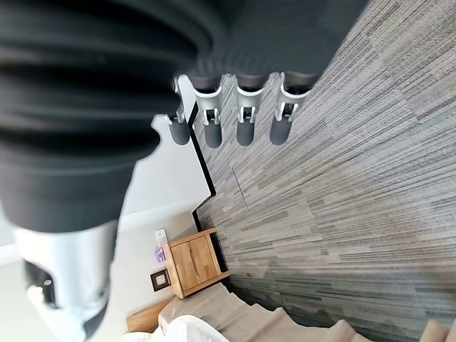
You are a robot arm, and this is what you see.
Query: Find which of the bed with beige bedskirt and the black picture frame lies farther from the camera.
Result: the black picture frame
